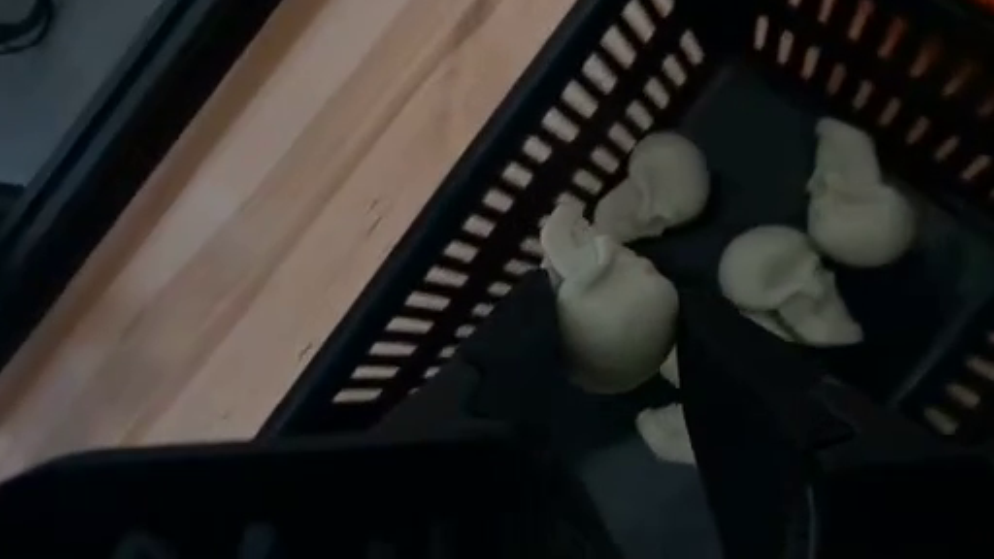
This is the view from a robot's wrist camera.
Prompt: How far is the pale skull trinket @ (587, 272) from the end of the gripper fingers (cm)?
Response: About 1.4 centimetres from the pale skull trinket @ (587, 272).

